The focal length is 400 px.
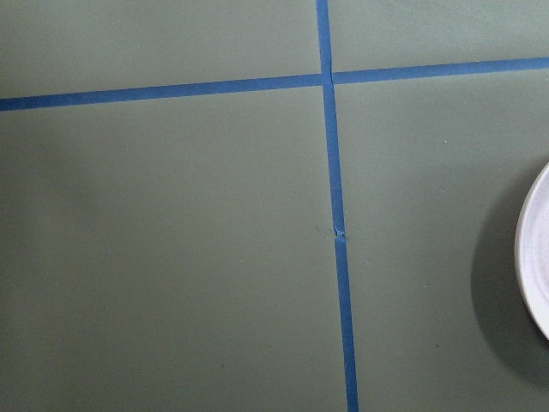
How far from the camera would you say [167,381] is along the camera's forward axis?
0.352 metres

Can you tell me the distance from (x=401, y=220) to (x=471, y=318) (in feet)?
0.368

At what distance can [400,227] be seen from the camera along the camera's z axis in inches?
13.93

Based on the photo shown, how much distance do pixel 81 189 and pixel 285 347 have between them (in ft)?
0.732

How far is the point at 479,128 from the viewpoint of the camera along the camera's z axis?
35.1 cm

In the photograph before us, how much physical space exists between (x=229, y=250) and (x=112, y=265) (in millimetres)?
101

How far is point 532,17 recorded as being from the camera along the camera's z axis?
1.139 feet

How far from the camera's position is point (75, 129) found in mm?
335

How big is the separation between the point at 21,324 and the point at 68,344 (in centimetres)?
4.4

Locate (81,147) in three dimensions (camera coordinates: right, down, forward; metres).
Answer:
(-0.164, -0.052, 0.337)

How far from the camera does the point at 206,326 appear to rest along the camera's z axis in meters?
0.351

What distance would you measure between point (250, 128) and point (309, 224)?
98 mm

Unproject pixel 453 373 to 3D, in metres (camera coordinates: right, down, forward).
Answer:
(0.163, 0.151, 0.364)

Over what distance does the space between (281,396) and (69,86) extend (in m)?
0.325

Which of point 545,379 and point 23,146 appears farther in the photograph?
point 545,379

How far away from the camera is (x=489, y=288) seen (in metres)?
0.361

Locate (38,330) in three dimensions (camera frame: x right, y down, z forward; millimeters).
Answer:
(-205, 106, 344)

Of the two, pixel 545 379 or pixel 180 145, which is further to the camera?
pixel 545 379

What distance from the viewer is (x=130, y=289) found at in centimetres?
34.6

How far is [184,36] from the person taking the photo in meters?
0.335
